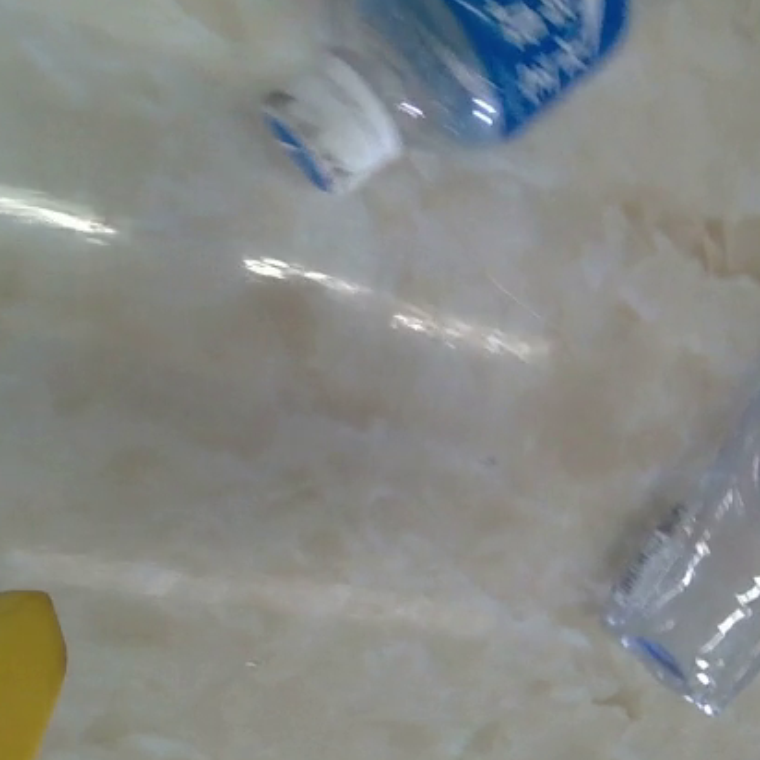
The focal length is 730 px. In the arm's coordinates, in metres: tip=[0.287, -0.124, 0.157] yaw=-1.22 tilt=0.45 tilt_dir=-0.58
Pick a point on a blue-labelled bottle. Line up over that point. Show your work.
Blue-labelled bottle: pixel (486, 4)
Where the gripper would land: (255, 395)
Offset right in the picture ≈ 0.044 m
Offset up in the picture ≈ 0.101 m
Picture right, in the arm's axes = (cos(yaw), sin(yaw)) = (cos(-1.22), sin(-1.22)) = (0.344, -0.939)
Picture up, in the arm's axes = (-sin(yaw), cos(yaw)) = (0.939, 0.344)
Move = offset right × picture right + offset up × picture up = 0.044 × (0.344, -0.939) + 0.101 × (0.939, 0.344) = (0.110, -0.007) m
Target = tip + move = (0.287, -0.124) + (0.110, -0.007) = (0.397, -0.131) m
Length of the move = √(0.110² + (-0.007)²) = 0.110 m
Lined up before moving (within 0.02 m)? 0.110 ≥ 0.02, so no
